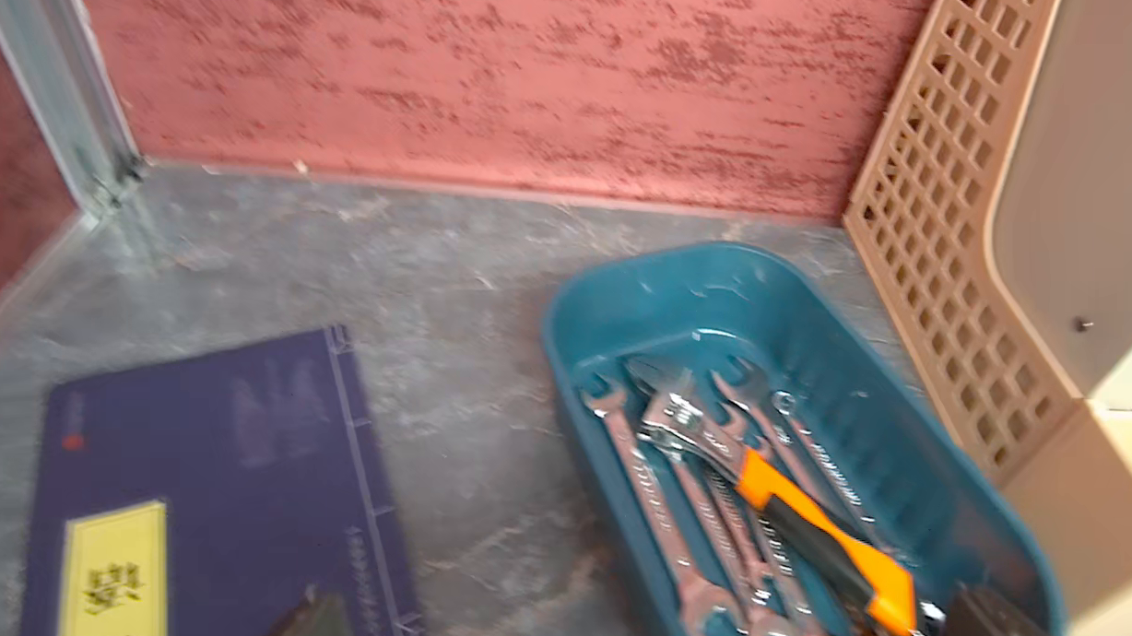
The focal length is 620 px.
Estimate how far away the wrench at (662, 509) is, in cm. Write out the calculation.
True span ≈ 13.1 cm
Opposite edges: (603, 379), (711, 617)
Span in the image = √((711 - 603)² + (617 - 379)²) = 261 px
Depth = focal length × true span / span in the image = 620 × 13.1 / 261 = 31.1 cm
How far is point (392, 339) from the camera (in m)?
0.370
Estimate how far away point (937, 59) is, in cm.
42.5
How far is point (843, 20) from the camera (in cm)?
45.8
